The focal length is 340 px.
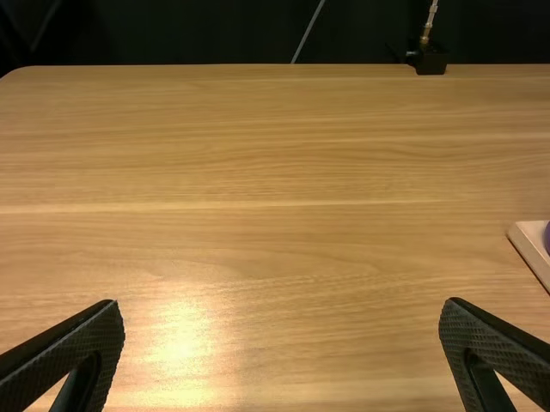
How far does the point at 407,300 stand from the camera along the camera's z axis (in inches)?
9.39

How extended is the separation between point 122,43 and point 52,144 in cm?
26.2

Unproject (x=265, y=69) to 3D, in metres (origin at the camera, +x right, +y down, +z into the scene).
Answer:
(-0.021, -0.224, 0.555)

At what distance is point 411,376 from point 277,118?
0.325 meters

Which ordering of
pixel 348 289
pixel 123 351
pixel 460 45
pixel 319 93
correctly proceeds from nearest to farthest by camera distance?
1. pixel 123 351
2. pixel 348 289
3. pixel 319 93
4. pixel 460 45

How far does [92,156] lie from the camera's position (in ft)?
1.200

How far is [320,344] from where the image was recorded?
21.4 cm

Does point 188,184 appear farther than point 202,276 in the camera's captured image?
Yes

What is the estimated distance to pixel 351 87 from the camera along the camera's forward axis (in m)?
0.504

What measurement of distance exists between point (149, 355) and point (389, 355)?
150 mm

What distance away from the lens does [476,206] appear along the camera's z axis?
0.313 m

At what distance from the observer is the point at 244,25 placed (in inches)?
21.26

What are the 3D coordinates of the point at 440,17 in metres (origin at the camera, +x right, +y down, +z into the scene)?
(0.275, -0.316, 0.562)

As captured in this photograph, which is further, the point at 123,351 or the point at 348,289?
the point at 348,289

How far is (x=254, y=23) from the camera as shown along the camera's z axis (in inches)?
21.24

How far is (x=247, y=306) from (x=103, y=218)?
0.158 meters

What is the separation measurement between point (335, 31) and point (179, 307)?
0.510m

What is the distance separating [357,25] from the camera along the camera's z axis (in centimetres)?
55.3

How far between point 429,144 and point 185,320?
0.327 meters

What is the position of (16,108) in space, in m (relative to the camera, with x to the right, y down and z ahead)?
(-0.349, -0.128, 0.444)

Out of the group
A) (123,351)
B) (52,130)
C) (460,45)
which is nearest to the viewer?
(123,351)

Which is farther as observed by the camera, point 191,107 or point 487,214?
point 191,107

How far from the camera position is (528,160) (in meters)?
0.371
